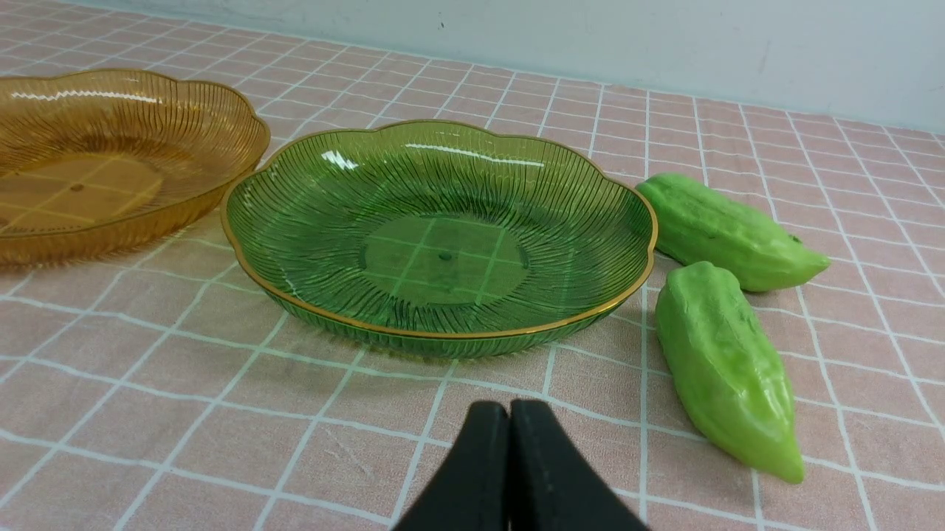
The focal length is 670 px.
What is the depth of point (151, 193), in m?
0.458
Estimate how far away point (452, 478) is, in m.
0.088
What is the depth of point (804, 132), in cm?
66.2
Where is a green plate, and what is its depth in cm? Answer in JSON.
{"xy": [473, 335], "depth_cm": 31.1}
